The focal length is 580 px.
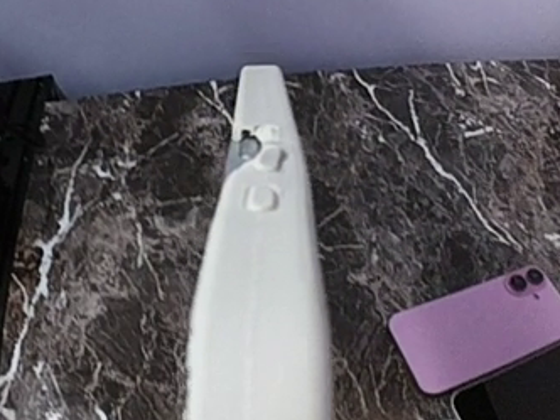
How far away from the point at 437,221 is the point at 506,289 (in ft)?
0.292

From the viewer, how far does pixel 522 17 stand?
69.3 cm

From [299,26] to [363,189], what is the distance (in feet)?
0.799

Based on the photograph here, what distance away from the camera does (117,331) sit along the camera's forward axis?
0.406 m

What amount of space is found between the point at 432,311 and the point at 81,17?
0.472 m

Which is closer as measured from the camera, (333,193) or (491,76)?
(333,193)

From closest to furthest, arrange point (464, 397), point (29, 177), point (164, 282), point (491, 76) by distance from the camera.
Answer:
point (464, 397), point (164, 282), point (29, 177), point (491, 76)

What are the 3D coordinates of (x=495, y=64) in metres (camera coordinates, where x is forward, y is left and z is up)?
(0.668, -0.267, 0.178)

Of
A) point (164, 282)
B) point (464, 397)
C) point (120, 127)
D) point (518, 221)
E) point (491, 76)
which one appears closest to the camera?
point (464, 397)

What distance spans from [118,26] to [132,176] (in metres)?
0.199

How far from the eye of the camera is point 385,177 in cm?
52.3

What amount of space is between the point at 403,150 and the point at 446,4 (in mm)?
241

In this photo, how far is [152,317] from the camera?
0.415m

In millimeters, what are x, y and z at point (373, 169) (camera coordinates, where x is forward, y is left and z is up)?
(529, -86, 37)

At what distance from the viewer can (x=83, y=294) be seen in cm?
42.7

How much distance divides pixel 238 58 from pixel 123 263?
31.8cm

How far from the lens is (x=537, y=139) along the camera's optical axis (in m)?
0.568

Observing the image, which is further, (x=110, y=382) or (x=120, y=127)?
(x=120, y=127)

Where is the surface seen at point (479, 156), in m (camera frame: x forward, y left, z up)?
(0.547, -0.198, 0.053)

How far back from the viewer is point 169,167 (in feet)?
1.735

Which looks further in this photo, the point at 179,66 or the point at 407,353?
the point at 179,66

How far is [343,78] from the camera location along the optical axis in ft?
2.075

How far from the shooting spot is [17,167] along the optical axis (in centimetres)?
51.6
